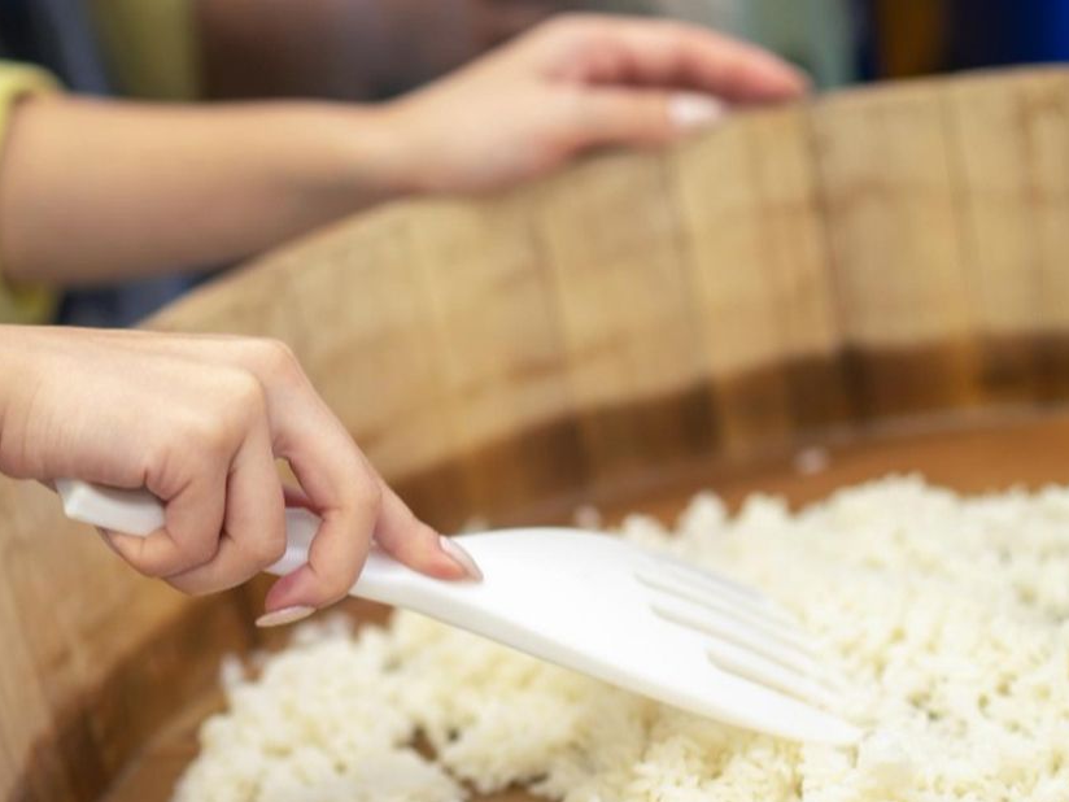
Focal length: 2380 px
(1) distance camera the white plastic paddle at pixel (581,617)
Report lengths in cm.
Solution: 71.6
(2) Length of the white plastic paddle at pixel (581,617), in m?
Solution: 0.250
